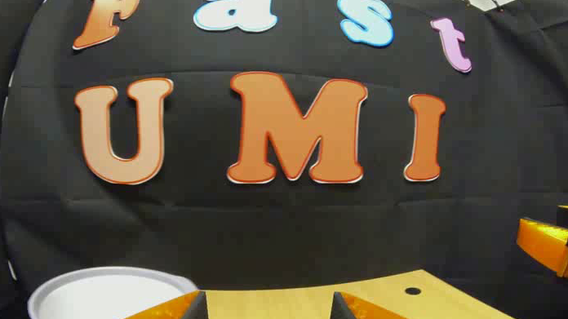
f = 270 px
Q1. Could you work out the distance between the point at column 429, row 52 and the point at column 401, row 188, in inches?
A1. 18.1 inches

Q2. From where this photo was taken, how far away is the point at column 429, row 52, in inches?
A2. 24.5 inches

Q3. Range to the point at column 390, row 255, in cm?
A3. 62.4 centimeters

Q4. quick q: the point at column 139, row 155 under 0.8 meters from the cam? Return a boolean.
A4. True

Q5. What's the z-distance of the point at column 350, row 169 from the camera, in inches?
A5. 23.7 inches

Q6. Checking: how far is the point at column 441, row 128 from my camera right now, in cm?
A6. 62.3 centimeters

